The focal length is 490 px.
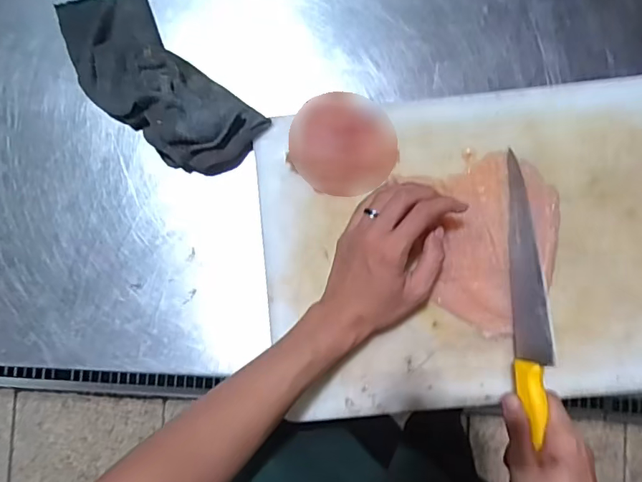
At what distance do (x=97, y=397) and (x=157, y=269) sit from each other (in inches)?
39.90

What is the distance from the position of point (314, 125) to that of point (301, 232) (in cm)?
10.3

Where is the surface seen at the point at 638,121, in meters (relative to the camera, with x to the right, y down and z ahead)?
(0.305, -0.115, 0.480)

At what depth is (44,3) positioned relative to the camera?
1.646ft

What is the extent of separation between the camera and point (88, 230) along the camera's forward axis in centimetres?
49.5

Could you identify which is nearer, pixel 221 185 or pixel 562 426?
pixel 562 426

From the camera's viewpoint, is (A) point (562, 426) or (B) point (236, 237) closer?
(A) point (562, 426)

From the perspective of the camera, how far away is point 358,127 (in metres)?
0.460

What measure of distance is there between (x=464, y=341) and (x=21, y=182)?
0.472 metres

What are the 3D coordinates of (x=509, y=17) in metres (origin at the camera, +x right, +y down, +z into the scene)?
(0.189, -0.224, 0.498)

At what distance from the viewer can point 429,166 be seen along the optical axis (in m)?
0.490

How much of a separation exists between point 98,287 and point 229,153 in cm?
18.9

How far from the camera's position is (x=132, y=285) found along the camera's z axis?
491 millimetres

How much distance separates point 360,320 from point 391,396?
9.8 centimetres

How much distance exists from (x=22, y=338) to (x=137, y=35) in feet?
1.063

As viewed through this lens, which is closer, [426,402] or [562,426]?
[562,426]

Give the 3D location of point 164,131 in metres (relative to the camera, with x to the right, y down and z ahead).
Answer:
(-0.148, -0.103, 0.461)

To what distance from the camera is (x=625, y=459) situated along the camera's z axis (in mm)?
1292

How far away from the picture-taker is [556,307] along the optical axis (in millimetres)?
476

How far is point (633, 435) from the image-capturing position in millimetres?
1298

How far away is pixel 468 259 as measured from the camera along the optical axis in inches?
18.62
